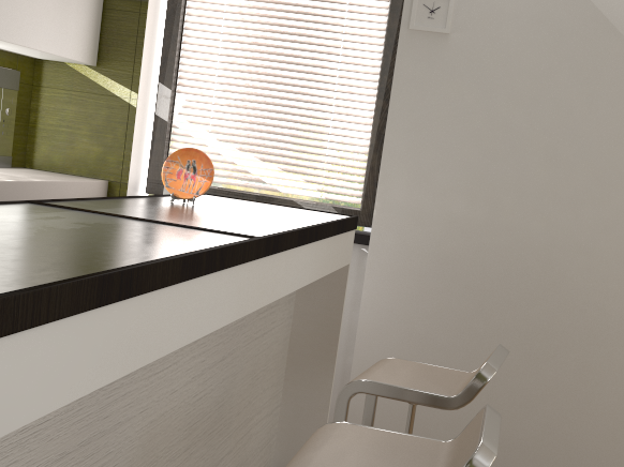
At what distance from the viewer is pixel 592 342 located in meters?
4.19

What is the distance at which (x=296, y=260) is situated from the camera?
287cm

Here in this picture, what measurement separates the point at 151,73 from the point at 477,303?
199 cm

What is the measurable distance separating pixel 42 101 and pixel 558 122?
2.51m

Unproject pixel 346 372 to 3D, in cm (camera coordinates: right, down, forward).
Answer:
(17, 67, 455)

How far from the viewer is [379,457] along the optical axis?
202 cm

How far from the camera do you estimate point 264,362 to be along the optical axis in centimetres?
355

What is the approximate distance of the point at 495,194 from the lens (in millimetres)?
4249

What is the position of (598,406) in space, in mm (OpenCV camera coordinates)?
(1286, 776, 4201)

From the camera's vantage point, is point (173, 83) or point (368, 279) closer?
point (368, 279)

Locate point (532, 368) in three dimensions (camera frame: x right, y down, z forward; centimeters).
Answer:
(100, 61, 426)

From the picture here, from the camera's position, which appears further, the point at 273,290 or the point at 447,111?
the point at 447,111

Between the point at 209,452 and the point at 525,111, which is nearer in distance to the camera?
the point at 209,452

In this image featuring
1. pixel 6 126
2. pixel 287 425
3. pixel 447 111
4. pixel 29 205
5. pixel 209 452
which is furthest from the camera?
pixel 6 126

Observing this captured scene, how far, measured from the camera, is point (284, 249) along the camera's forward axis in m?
2.68

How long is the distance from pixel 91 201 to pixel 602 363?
96.7 inches

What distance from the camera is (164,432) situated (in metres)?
2.55

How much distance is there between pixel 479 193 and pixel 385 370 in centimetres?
159

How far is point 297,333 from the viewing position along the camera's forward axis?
392 cm

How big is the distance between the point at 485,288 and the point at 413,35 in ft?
3.88

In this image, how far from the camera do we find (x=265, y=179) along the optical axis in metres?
4.79

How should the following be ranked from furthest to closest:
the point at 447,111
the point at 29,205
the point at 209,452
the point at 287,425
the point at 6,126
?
the point at 6,126, the point at 447,111, the point at 287,425, the point at 209,452, the point at 29,205

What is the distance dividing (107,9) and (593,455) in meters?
3.12
